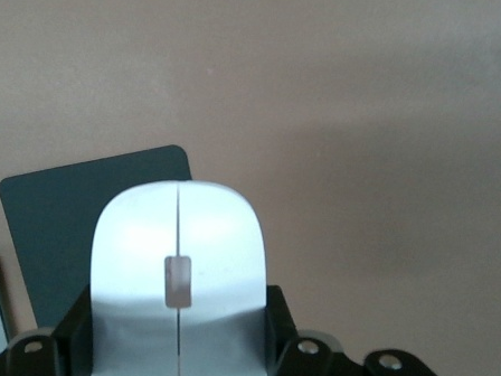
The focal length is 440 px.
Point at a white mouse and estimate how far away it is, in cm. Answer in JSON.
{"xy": [179, 254], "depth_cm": 13.7}
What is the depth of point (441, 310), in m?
0.338
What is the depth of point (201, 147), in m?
0.338
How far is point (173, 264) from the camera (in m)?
0.137
